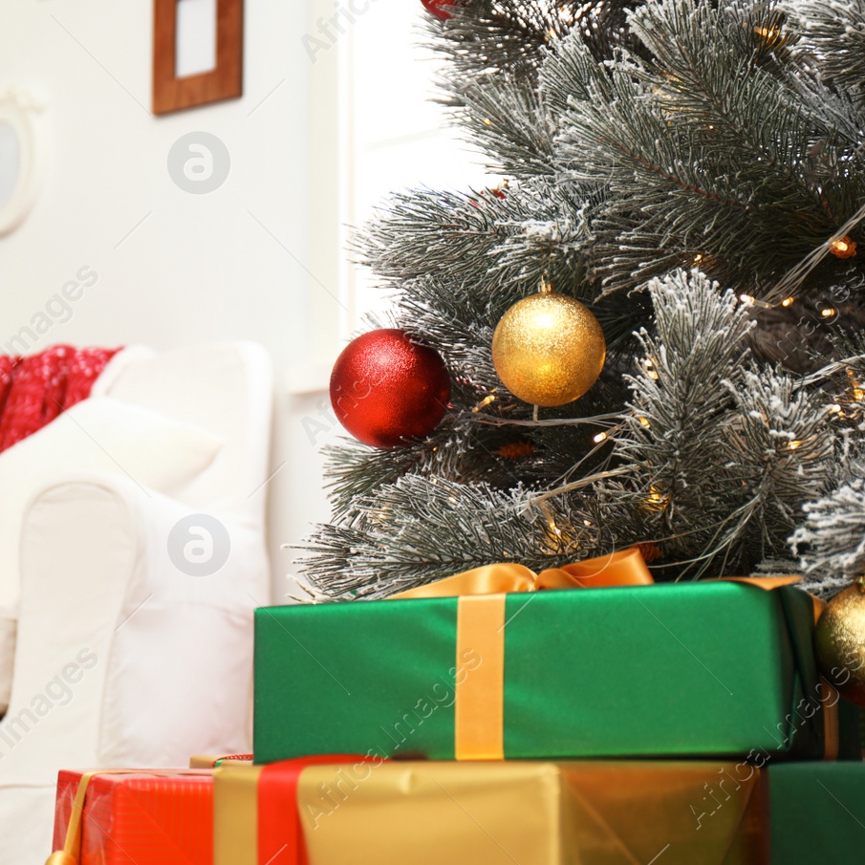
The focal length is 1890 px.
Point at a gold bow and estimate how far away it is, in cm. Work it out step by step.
Location: (543, 579)
Opposite edges: (390, 597), (647, 567)
Span in the image = sqrt((647 - 390)^2 + (597 - 567)^2) = 259 px
Actual span ≈ 15.3 cm
Distance from the camera = focal length * actual span / span in the image = 1890 * 15.3 / 259 = 111.6 cm
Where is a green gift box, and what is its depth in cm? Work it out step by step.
Location: (543, 674)
Opposite edges: (253, 679), (813, 670)
Span in the image = sqrt((813 - 253)^2 + (679 - 670)^2) = 560 px
Actual span ≈ 30.9 cm
Distance from the camera = focal length * actual span / span in the image = 1890 * 30.9 / 560 = 104.3 cm
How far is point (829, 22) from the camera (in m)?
1.150
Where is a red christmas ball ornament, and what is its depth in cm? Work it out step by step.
Location: (388, 388)
Opposite edges: (334, 364), (443, 414)
Span in the image = sqrt((443 - 334)^2 + (414 - 364)^2) = 120 px
Actual span ≈ 8.6 cm
Distance from the camera = focal length * actual span / span in the image = 1890 * 8.6 / 120 = 135.4 cm
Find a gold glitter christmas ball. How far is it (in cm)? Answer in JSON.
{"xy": [862, 645], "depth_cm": 107.9}
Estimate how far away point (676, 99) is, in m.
1.178
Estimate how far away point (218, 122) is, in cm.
274.3
